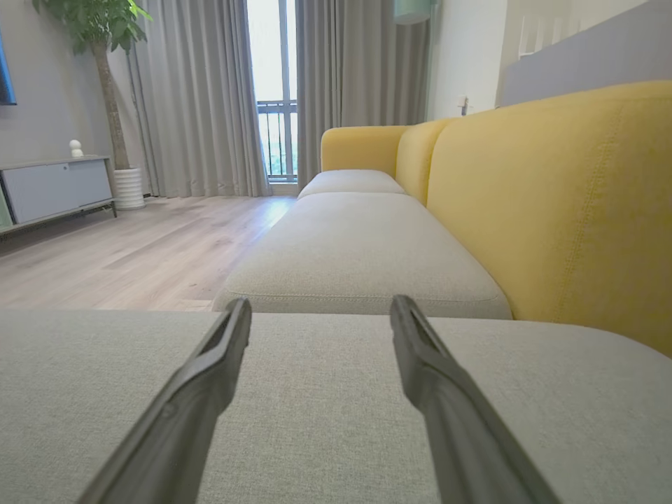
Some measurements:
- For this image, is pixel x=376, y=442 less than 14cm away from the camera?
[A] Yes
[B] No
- [B] No
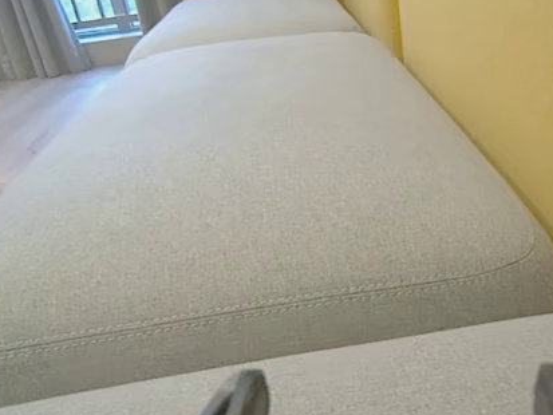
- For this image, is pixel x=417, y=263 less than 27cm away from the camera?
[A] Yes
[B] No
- [B] No
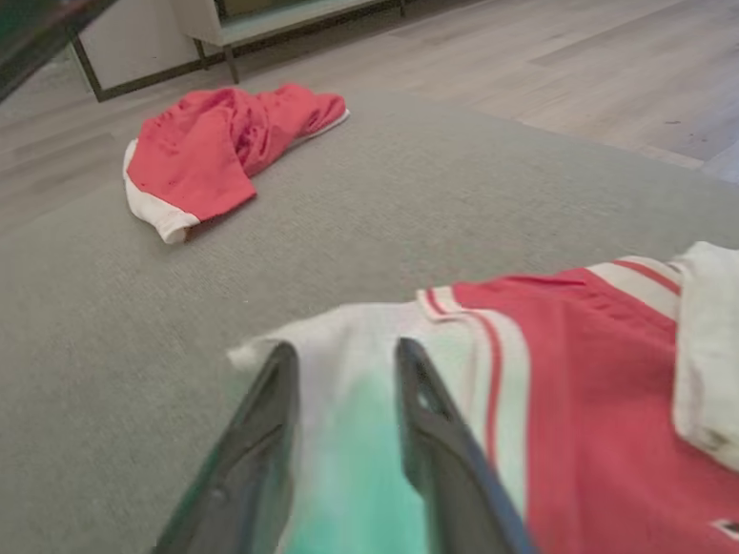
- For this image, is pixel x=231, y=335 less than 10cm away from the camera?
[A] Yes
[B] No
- [B] No
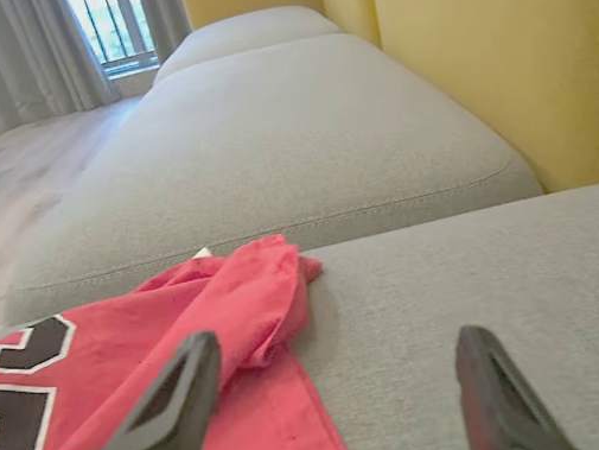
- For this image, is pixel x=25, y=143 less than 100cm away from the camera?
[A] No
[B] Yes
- [A] No
